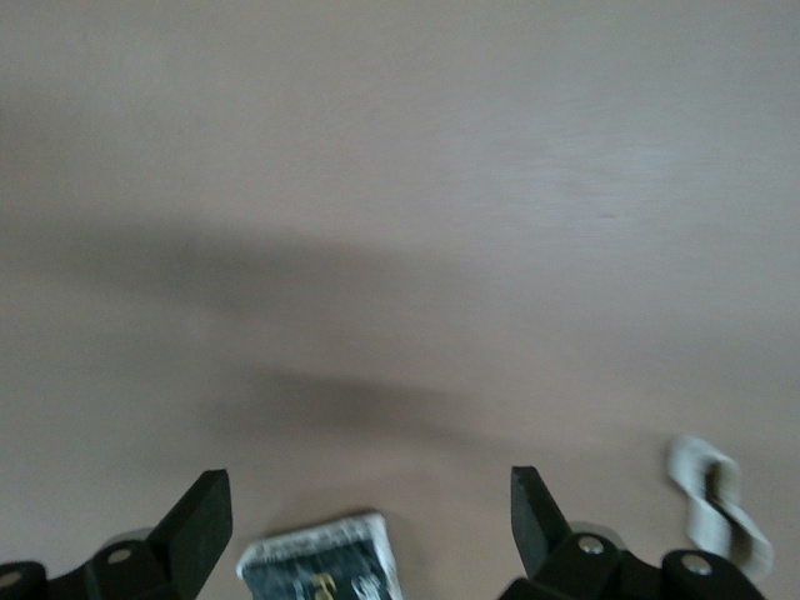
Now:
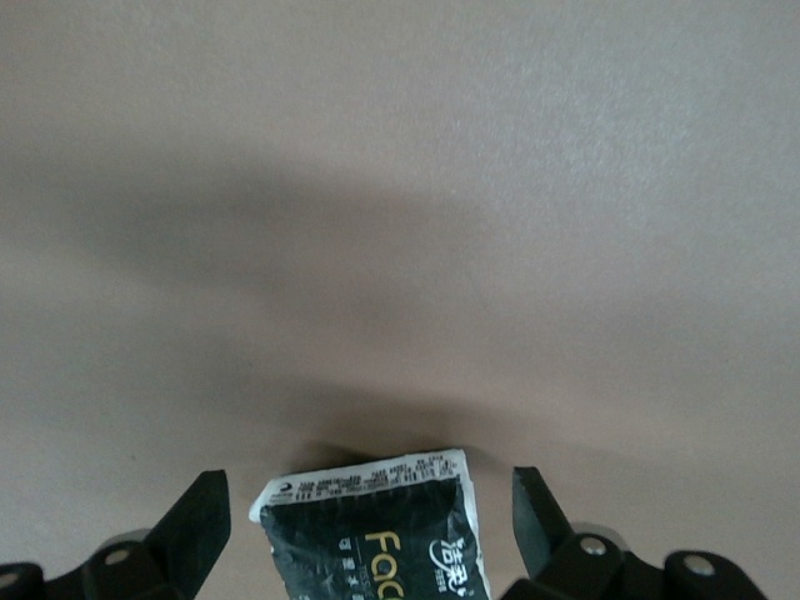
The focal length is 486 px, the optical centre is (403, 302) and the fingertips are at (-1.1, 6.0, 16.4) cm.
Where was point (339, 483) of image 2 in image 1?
[295, 542]
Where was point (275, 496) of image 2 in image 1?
[253, 559]
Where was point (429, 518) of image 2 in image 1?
[354, 565]
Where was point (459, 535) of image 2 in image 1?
[374, 575]
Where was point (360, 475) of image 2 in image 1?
[310, 537]
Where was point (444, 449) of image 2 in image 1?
[367, 513]
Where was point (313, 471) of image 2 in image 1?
[279, 535]
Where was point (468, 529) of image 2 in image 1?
[381, 571]
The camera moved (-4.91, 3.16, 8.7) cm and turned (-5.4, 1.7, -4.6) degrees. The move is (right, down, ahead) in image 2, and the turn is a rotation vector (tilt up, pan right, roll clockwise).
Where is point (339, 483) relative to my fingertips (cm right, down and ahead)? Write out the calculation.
In image 1: (295, 542)
Lens distortion: small
With the camera's turn undone = (295, 542) rotated by (5.4, -1.7, 4.6) degrees = (268, 479)
Disparity in x = 268 - 339 = -71 px
Pixels from centre = 268 - 403 = -135 px
Depth = (focal length × move right - pixels from centre × move ahead) / disparity = (486 × (-4.91) - (-135) × 8.7) / (-71) = (-2386.26 - (-1174.5)) / (-71) = -1211.76 / (-71) = 17.1 cm
Right of the camera = (x - centre x) × depth / focal length = (339 - 403) × 17.1 / 486 = -2.3 cm
Down from the camera = (y - centre y) × depth / focal length = (483 - 302) × 17.1 / 486 = 6.4 cm
Offset = (right, down, depth) - fingertips = (-2.3, 6.4, 17.1) - (-1.1, 6.0, 16.4) = (-1.2, 0.4, 0.7) cm
Between the fingers? maybe
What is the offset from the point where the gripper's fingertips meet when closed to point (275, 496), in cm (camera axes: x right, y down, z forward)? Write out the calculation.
In image 1: (253, 559)
Lens distortion: small
With the camera's turn undone = (253, 559) rotated by (5.4, -1.7, 4.6) degrees = (226, 493)
Disparity in x = 226 - 275 = -49 px
Pixels from centre = 226 - 403 = -177 px
Depth = (focal length × move right - pixels from centre × move ahead) / disparity = (486 × (-4.91) - (-177) × 8.7) / (-49) = (-2386.26 - (-1539.9)) / (-49) = -846.36 / (-49) = 17.3 cm
Right of the camera = (x - centre x) × depth / focal length = (275 - 403) × 17.3 / 486 = -4.6 cm
Down from the camera = (y - centre y) × depth / focal length = (496 - 302) × 17.3 / 486 = 6.9 cm
Offset = (right, down, depth) - fingertips = (-4.6, 6.9, 17.3) - (-1.1, 6.0, 16.4) = (-3.5, 0.9, 0.9) cm
Between the fingers? maybe
